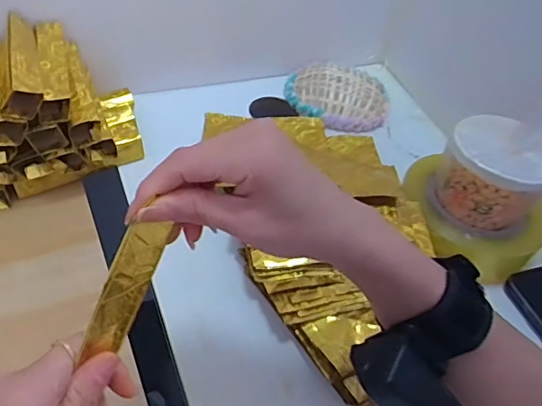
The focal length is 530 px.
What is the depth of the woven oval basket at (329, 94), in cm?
63.8
